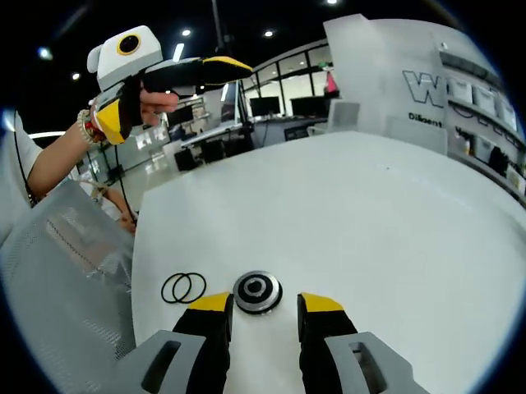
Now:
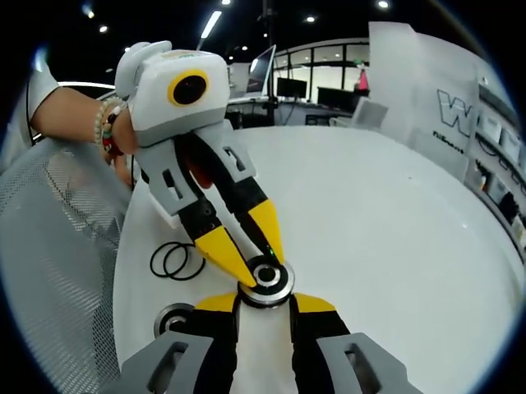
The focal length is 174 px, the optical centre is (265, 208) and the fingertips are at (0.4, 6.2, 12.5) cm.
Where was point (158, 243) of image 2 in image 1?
[166, 276]
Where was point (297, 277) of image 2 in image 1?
[285, 283]
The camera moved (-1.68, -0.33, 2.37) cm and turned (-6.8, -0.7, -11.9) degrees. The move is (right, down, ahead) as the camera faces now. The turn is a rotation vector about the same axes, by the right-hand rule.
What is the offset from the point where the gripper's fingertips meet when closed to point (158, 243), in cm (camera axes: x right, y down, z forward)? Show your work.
In image 1: (166, 276)
Lens distortion: too large to triangulate
Depth by eye ≈ 16.0 cm
Right of the camera ≈ -11.6 cm
Down from the camera ≈ 3.8 cm
Offset = (right, down, depth) − fingertips = (-11.6, 3.8, 16.0) − (0.4, 6.2, 12.5) = (-12.0, -2.4, 3.5) cm
Between the fingers? no
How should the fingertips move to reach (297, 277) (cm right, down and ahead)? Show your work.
In image 1: (285, 283)
Lens distortion: too large to triangulate
Depth by eye ≈ 13.8 cm
Right of the camera ≈ 2.8 cm
Down from the camera ≈ 5.9 cm
Offset = (right, down, depth) − fingertips = (2.8, 5.9, 13.8) − (0.4, 6.2, 12.5) = (2.4, -0.3, 1.3) cm
Between the fingers? maybe
